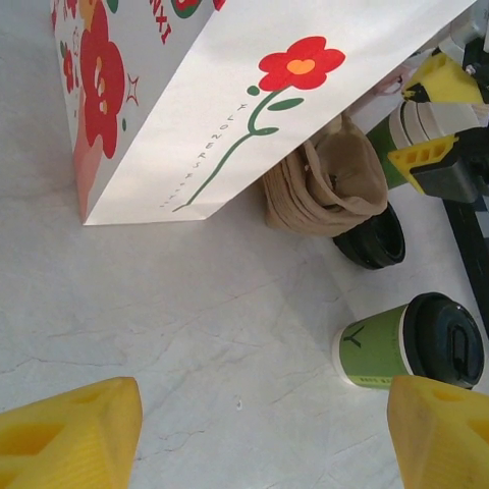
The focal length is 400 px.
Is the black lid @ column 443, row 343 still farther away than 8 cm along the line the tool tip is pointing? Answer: Yes
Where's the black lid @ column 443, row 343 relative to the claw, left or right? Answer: Right
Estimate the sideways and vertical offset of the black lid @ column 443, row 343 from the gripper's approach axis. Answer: Right: 14.4 cm, down: 13.4 cm
